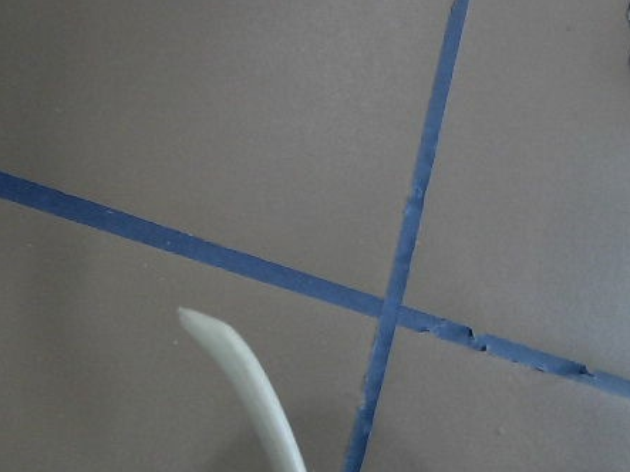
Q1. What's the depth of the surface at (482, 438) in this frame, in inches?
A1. About 13.5 in

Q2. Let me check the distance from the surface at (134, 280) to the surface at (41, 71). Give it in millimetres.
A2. About 92 mm

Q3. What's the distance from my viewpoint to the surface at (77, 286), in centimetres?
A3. About 26.0 cm

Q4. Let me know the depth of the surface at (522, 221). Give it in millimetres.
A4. About 364 mm

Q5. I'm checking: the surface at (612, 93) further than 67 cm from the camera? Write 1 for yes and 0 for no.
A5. 0

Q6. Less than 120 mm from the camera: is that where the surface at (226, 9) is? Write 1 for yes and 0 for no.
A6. 0

